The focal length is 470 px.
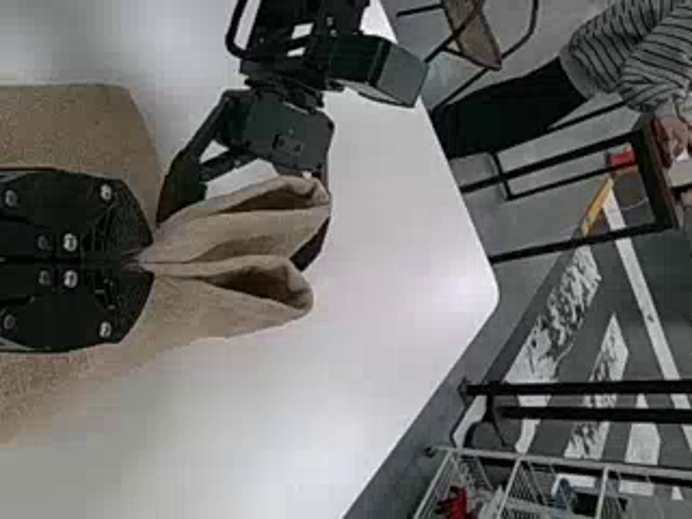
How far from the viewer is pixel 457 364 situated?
7.326ft

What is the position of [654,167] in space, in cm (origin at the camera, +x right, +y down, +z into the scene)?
(94.4, -28.3, 151.0)

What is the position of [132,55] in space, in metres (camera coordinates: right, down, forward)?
(-0.194, -0.186, 0.411)

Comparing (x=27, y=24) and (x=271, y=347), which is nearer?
(x=27, y=24)

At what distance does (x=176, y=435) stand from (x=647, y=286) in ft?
19.068

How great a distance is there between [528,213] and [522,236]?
24.7 centimetres

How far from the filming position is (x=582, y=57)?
189.1 centimetres

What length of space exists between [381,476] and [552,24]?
410.5cm

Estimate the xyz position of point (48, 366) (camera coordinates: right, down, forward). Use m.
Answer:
(-0.204, 0.073, 0.305)

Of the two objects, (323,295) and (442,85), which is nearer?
(323,295)

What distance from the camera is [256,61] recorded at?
378mm

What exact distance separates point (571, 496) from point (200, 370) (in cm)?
253.4

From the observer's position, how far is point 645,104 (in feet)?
5.397

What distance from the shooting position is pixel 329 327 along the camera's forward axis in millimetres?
522

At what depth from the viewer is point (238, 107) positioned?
13.46 inches

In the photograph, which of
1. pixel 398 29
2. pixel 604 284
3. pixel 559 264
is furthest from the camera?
pixel 604 284

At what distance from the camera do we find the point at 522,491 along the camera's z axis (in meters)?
1.944

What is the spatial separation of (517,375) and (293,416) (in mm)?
2448

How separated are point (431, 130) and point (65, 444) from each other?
0.677 meters

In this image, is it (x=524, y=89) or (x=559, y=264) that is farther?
(x=559, y=264)

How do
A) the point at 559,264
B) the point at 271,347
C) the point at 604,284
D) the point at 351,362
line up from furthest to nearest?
the point at 604,284 → the point at 559,264 → the point at 351,362 → the point at 271,347

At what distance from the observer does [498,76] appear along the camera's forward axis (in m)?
3.145

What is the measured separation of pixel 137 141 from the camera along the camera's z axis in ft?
1.280
